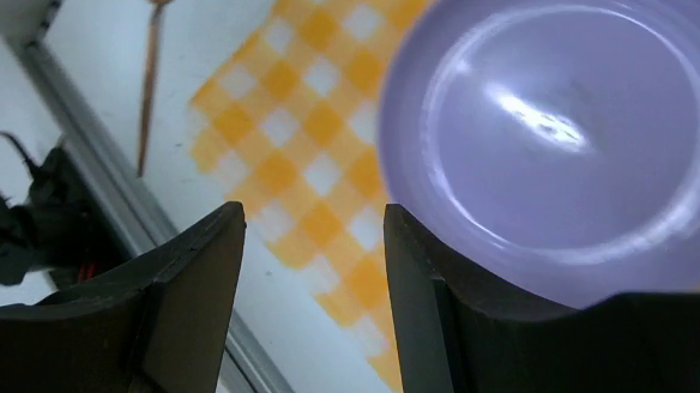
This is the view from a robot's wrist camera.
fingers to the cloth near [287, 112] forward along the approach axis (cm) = 17.2
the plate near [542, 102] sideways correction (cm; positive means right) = +12.7
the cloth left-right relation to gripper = left
